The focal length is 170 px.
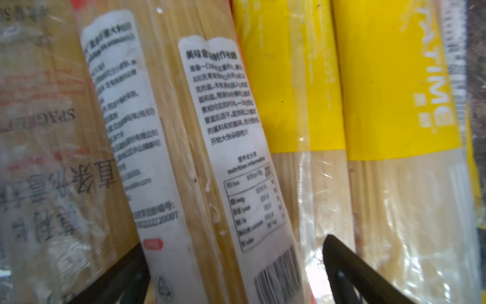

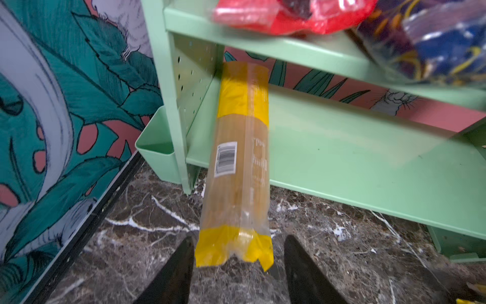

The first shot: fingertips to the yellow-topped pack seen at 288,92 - 96 mm.
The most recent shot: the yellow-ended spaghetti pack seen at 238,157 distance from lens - 188 mm.
